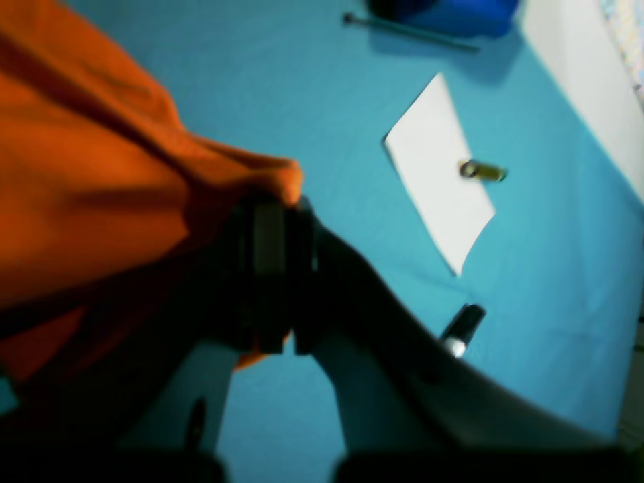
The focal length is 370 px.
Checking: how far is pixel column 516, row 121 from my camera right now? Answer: approximately 14.2 inches
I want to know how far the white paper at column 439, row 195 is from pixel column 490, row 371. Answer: approximately 7.7 inches
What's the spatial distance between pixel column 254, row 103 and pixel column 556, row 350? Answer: approximately 19.4 inches
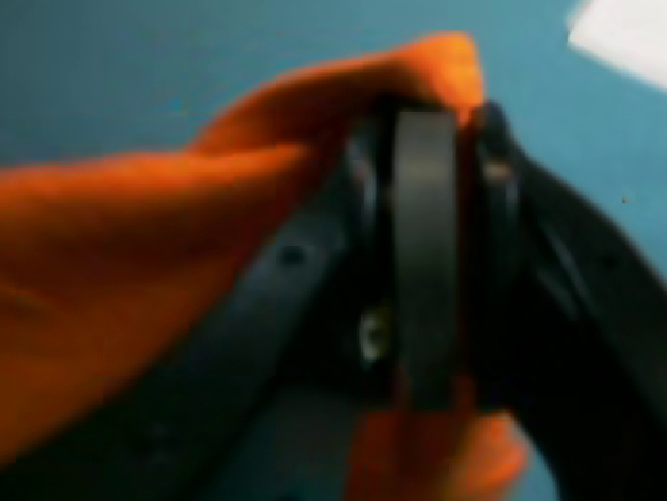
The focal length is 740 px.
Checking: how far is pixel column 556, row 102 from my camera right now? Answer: approximately 13.1 inches
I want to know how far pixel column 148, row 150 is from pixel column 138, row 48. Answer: approximately 2.5 inches
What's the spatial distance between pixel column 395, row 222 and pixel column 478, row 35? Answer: approximately 11.3 inches
